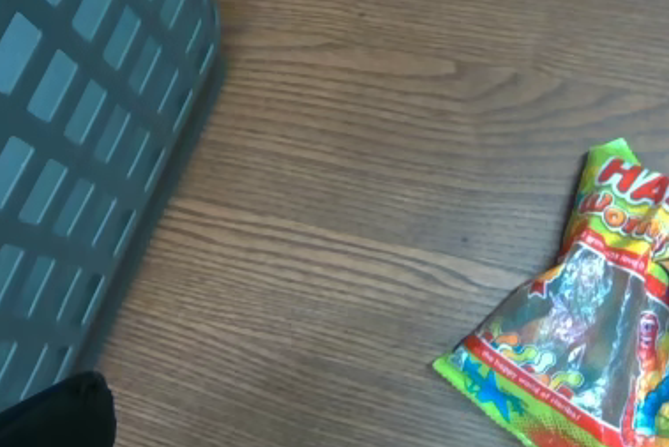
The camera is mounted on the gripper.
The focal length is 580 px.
if the hand moves 0.3m straight ahead, does it still fall short of the candy bag at pixel 586,363
Return a boolean. false
How far laterally do the gripper fingers have to travel to be aligned with the candy bag at pixel 586,363? Reply in plain English. My estimate is 0.084m to the right.
